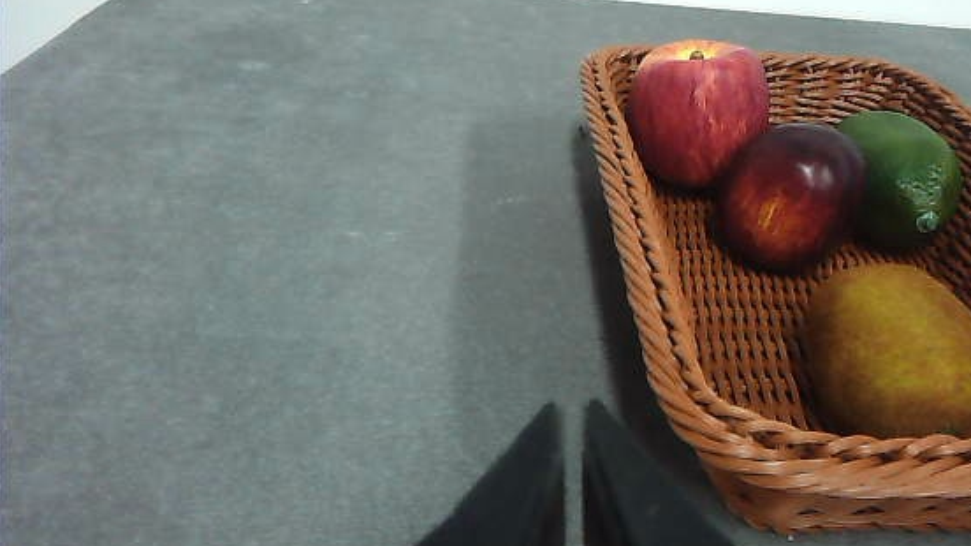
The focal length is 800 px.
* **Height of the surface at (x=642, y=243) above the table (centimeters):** 5.9
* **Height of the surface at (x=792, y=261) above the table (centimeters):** 2.4
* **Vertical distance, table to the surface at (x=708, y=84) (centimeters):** 7.3
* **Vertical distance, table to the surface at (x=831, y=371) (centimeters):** 3.6
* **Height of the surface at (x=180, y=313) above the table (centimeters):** 0.0
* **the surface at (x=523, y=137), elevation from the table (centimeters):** 0.0
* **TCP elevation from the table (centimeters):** 11.5
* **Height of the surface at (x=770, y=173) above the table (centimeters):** 5.7
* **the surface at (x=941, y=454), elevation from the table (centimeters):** 6.0
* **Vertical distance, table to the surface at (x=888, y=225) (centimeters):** 3.1
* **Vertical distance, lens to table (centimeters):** 20.6
